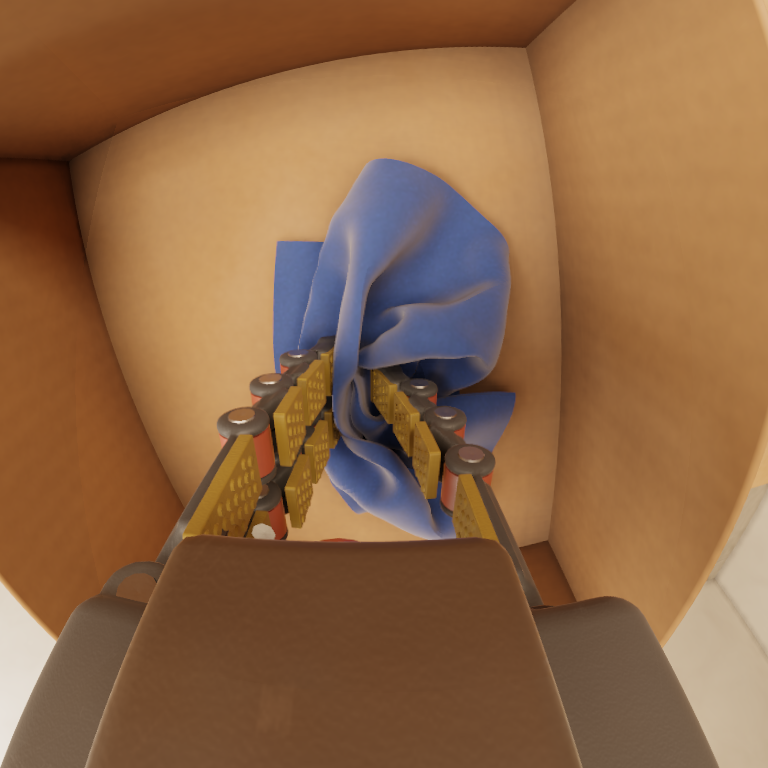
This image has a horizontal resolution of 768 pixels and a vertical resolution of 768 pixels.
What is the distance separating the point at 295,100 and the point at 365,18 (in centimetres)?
5.2

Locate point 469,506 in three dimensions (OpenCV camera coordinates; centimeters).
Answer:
(2.1, 3.0, 9.2)

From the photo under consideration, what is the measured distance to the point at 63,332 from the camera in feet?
0.452

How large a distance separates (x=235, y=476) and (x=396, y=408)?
7.7cm

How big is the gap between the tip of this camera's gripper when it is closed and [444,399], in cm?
3.8

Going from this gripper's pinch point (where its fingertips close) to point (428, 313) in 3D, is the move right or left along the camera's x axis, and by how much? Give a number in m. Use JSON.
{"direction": "right", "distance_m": 0.026}

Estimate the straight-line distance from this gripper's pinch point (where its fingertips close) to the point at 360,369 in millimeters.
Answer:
14

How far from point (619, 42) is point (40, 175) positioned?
23.7cm

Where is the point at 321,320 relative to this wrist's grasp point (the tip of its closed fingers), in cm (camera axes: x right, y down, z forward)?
(-1.8, -3.3, 0.1)

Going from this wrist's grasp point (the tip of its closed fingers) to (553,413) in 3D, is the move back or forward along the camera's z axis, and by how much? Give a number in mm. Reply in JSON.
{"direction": "forward", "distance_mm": 33}

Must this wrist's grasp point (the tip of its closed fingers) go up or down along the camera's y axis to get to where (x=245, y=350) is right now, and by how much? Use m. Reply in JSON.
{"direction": "up", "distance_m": 0.021}

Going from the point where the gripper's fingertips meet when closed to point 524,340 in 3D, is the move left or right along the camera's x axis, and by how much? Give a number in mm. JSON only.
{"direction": "right", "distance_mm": 79}

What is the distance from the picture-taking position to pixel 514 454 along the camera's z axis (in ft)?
0.692

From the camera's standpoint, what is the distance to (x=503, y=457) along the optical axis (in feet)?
0.693

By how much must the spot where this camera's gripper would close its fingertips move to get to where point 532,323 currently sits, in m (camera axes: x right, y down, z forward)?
(0.082, -0.035, 0.012)

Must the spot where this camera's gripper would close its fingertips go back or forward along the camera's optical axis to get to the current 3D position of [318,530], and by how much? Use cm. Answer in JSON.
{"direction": "forward", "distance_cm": 6.0}

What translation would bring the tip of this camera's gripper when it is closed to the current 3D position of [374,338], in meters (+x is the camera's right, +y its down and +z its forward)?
(0.005, -0.025, 0.000)

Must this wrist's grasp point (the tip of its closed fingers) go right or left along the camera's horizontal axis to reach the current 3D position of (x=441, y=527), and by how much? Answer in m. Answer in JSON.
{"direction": "right", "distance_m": 0.038}

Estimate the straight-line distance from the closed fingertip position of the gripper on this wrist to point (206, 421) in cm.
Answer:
9.1

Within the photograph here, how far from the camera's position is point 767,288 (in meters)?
0.056
